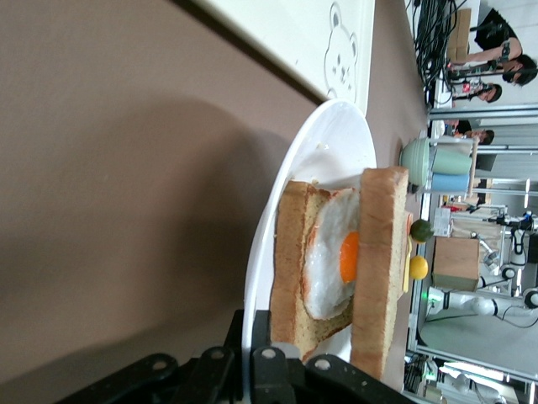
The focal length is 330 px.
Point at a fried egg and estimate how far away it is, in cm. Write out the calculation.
Position in the image: (329, 273)
Opposite edges: (325, 318), (336, 191)
Size in the image = sqrt((336 - 325)^2 + (318 - 191)^2) = 127 px
Real size ≈ 8.1 cm
Depth = focal length * real size / size in the image = 330 * 8.1 / 127 = 21.0 cm
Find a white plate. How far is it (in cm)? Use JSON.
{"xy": [331, 151], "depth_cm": 22.5}
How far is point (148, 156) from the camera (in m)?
0.152
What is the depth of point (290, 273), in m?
0.185
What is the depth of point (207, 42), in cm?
17.9
